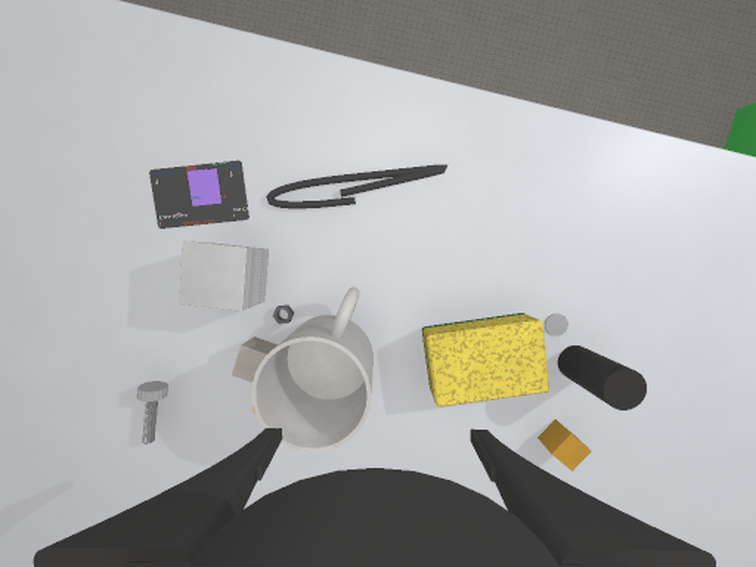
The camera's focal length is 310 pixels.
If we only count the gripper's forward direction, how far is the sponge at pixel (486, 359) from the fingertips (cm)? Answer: 15.9 cm
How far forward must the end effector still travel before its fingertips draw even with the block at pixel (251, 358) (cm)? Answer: 16.7 cm
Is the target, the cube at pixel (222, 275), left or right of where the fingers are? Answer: left
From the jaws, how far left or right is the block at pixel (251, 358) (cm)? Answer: left 11.0 cm
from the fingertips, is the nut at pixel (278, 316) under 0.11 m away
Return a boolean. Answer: false
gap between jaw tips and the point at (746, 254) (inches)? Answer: 15.7 in
